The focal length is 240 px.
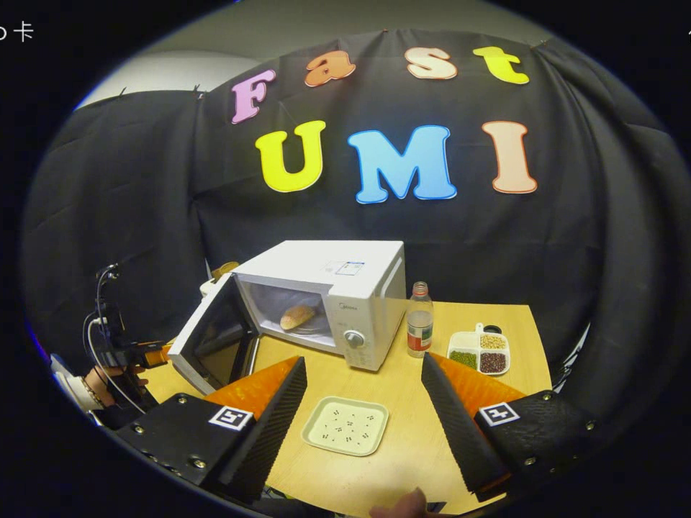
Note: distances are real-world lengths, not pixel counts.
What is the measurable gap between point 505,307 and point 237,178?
123.4cm

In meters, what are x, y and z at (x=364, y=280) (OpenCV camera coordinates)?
(0.035, 0.046, 0.420)

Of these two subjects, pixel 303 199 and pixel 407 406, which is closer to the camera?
pixel 407 406

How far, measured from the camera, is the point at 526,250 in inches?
23.65

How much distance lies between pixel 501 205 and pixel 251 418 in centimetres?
80.7

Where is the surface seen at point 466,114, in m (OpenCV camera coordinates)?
(0.391, -0.555, 0.546)

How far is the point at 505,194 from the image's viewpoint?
1.920 feet

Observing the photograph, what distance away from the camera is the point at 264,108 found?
31.34 inches

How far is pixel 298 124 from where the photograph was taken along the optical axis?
776mm

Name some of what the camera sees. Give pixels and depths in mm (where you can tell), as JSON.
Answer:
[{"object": "bottle", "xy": [418, 329], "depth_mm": 445}, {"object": "bread roll", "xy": [297, 314], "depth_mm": 636}, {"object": "wooden table", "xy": [403, 445]}, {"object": "white microwave", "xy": [345, 287], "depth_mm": 404}, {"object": "empty pale square plate", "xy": [345, 426], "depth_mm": 331}]

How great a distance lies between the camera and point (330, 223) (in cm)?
87.1

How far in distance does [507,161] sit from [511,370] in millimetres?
691

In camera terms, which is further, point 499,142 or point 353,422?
point 499,142

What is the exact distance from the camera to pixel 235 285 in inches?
22.46

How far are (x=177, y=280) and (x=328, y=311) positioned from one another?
3.756ft

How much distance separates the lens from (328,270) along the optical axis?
0.489 metres

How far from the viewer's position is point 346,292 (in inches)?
15.31

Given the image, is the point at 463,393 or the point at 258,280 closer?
the point at 463,393
